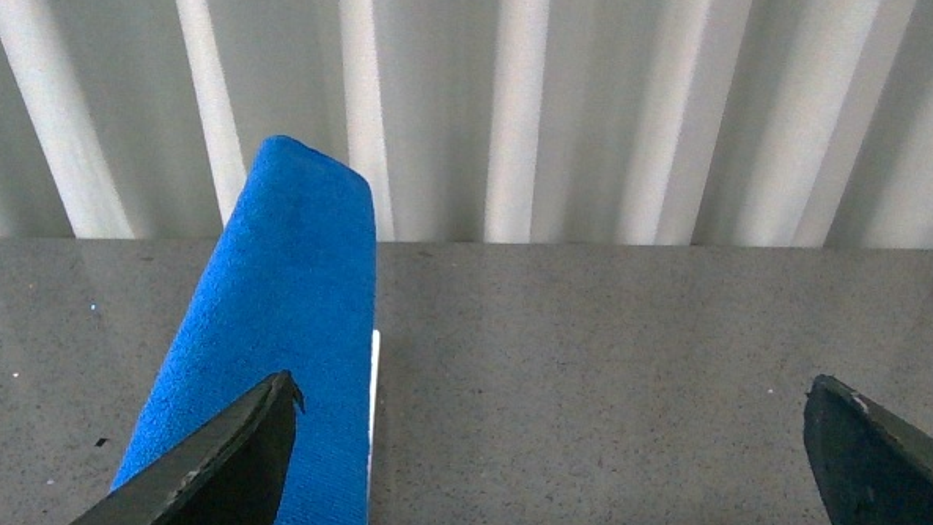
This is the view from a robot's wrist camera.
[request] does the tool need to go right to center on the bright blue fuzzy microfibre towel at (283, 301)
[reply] Nope
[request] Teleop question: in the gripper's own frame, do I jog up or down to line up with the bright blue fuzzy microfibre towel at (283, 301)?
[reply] Down
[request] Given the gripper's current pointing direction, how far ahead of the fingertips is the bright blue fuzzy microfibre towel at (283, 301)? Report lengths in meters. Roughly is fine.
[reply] 0.20 meters
